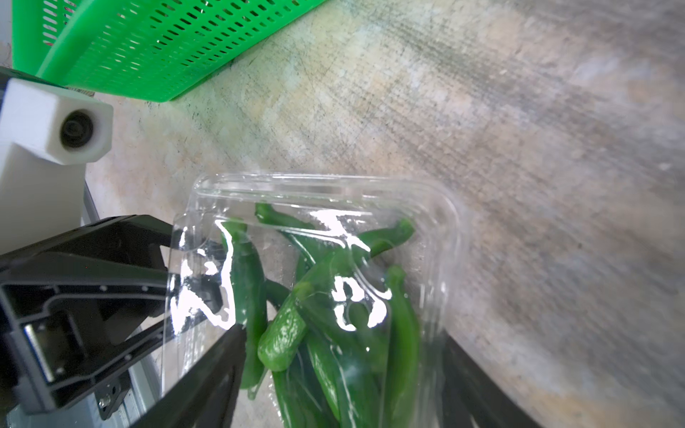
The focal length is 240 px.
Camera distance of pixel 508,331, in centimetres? It's about 11.3 cm away.
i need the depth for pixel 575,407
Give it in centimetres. Depth: 10.1 cm.
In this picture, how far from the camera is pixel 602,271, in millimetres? Approximately 99 mm.
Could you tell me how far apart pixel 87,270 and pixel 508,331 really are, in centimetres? Looks like 20.0 cm.
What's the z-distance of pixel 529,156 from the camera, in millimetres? 112 mm or so.
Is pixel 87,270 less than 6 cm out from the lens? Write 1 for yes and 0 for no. 0
